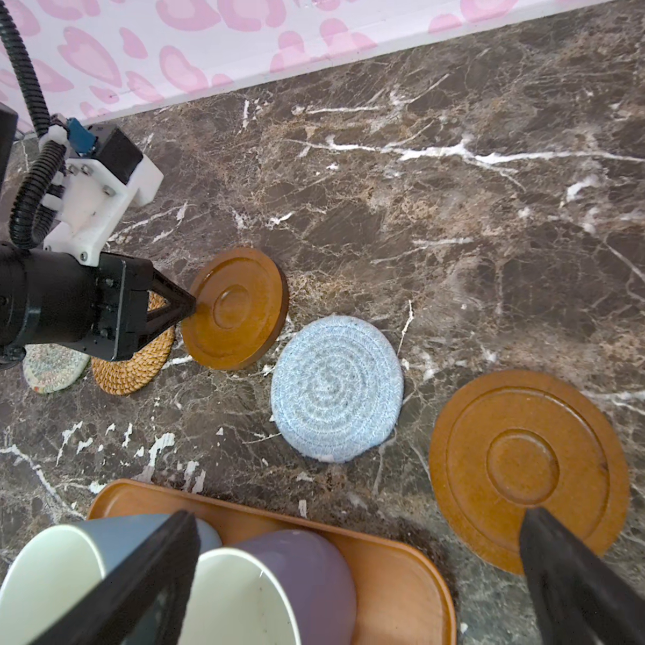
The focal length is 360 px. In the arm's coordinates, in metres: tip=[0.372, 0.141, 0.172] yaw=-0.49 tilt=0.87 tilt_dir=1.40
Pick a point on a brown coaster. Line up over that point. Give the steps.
Brown coaster: at (526, 446)
Where the gripper would land: (437, 491)
Gap right in the image: about 0.055 m
Gap up in the image: about 0.024 m
Image right, in the arm's axes = (cos(yaw), sin(yaw)) = (cos(-0.49), sin(-0.49)) = (0.882, -0.471)
Image up, in the arm's axes = (-sin(yaw), cos(yaw)) = (0.471, 0.882)
Move = gap right * image right + gap up * image up = 0.055 * (0.882, -0.471) + 0.024 * (0.471, 0.882) = (0.060, -0.005) m
Target = tip + move = (0.372, 0.141) + (0.060, -0.005) = (0.432, 0.136) m
Distance to move = sqrt(0.060^2 + (-0.005)^2) = 0.060 m
Lined up before the move (within 0.02 m)? 0.060 >= 0.02, so no
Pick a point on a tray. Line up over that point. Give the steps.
Tray: at (404, 603)
Where the gripper would land: (437, 491)
Gap right in the image: about -0.026 m
Gap up in the image: about -0.060 m
Image right, in the arm's axes = (cos(yaw), sin(yaw)) = (cos(-0.49), sin(-0.49)) = (0.882, -0.471)
Image up, in the arm's axes = (-sin(yaw), cos(yaw)) = (0.471, 0.882)
Move = gap right * image right + gap up * image up = -0.026 * (0.882, -0.471) + (-0.060) * (0.471, 0.882) = (-0.051, -0.041) m
Target = tip + move = (0.372, 0.141) + (-0.051, -0.041) = (0.321, 0.100) m
Distance to move = sqrt((-0.051)^2 + (-0.041)^2) = 0.065 m
Lined up before the move (within 0.02 m)? 0.065 >= 0.02, so no
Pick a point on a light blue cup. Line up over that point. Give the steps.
Light blue cup: at (71, 554)
Where the gripper would land: (437, 491)
Gap right in the image: about -0.202 m
Gap up in the image: about -0.031 m
Image right, in the arm's axes = (cos(yaw), sin(yaw)) = (cos(-0.49), sin(-0.49)) = (0.882, -0.471)
Image up, in the arm's axes = (-sin(yaw), cos(yaw)) = (0.471, 0.882)
Move = gap right * image right + gap up * image up = -0.202 * (0.882, -0.471) + (-0.031) * (0.471, 0.882) = (-0.193, 0.068) m
Target = tip + move = (0.372, 0.141) + (-0.193, 0.068) = (0.179, 0.209) m
Distance to move = sqrt((-0.193)^2 + 0.068^2) = 0.205 m
Lined up before the move (within 0.02 m)? 0.205 >= 0.02, so no
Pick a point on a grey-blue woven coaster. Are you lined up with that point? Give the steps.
Grey-blue woven coaster: at (336, 391)
Where the gripper would land: (437, 491)
Gap right in the image: about -0.071 m
Gap up in the image: about 0.064 m
Image right, in the arm's axes = (cos(yaw), sin(yaw)) = (cos(-0.49), sin(-0.49)) = (0.882, -0.471)
Image up, in the arm's axes = (-sin(yaw), cos(yaw)) = (0.471, 0.882)
Move = gap right * image right + gap up * image up = -0.071 * (0.882, -0.471) + 0.064 * (0.471, 0.882) = (-0.032, 0.090) m
Target = tip + move = (0.372, 0.141) + (-0.032, 0.090) = (0.340, 0.231) m
Distance to move = sqrt((-0.032)^2 + 0.090^2) = 0.096 m
Lined up (within 0.02 m)? 0.096 >= 0.02, so no
